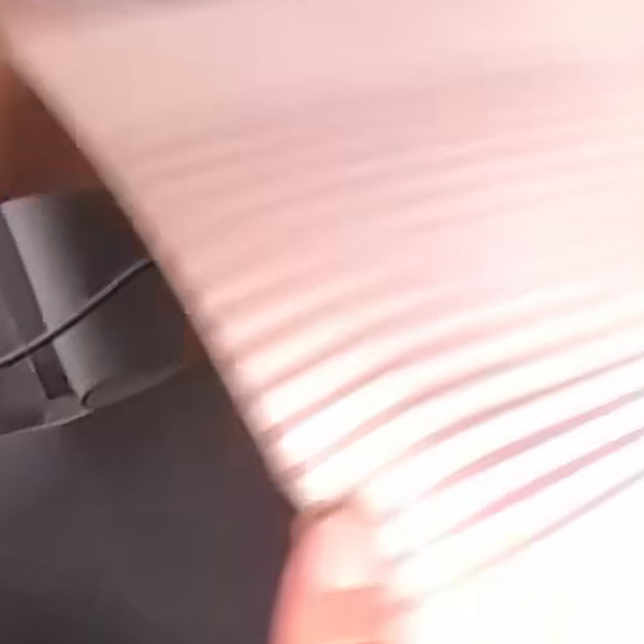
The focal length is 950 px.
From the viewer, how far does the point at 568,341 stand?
15.27 inches

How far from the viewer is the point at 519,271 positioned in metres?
0.368

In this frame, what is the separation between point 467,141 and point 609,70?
0.215ft

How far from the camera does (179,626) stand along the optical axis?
0.578m

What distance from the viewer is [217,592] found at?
22.71 inches

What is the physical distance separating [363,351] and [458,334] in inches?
1.68

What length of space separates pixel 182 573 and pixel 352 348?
0.296 metres

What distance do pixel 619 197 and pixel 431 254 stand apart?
0.093 metres

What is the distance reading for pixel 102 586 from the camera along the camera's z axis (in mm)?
589

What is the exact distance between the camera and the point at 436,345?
35.9 centimetres

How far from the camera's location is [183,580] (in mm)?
582

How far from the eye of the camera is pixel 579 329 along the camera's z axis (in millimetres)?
389

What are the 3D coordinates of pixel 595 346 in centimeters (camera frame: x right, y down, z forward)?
(11.7, 1.1, 39.3)

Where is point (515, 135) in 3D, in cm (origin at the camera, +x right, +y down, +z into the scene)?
(7.0, -6.7, 33.4)

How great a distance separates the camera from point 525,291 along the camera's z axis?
37.3cm

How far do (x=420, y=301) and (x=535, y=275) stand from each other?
0.056 m

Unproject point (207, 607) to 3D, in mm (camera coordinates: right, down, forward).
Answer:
(-64, 167, 576)
